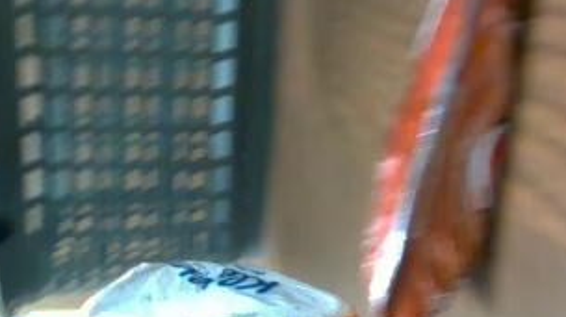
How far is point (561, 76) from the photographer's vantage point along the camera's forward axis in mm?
204

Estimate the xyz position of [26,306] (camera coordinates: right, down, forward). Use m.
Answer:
(-0.260, 0.151, 0.587)

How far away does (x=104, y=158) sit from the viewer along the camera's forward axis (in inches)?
22.76

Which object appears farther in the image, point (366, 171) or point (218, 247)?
point (218, 247)

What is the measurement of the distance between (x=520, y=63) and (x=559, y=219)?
0.059m

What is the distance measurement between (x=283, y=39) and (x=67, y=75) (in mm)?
206

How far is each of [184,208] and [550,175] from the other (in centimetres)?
45.8

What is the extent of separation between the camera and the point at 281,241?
1.947ft

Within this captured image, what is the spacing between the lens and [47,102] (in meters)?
0.549

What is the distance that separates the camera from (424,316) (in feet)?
0.773

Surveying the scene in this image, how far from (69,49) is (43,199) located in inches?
5.70

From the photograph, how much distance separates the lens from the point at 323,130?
459 millimetres

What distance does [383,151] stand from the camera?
34.6cm

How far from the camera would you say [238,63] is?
60.3cm

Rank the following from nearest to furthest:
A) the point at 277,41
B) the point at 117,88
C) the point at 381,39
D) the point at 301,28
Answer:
the point at 381,39 < the point at 301,28 < the point at 117,88 < the point at 277,41

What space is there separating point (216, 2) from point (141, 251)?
0.260 meters

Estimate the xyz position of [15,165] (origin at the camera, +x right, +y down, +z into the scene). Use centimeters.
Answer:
(-24.8, 0.7, 54.5)

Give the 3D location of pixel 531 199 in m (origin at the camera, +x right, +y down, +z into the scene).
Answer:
(0.087, 0.015, 0.217)

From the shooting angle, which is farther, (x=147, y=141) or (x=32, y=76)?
(x=147, y=141)

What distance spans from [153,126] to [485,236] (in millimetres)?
407

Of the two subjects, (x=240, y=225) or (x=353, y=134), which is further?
(x=240, y=225)

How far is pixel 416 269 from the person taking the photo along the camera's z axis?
0.232 m

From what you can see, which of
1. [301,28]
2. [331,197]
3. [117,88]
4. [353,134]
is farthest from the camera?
[117,88]
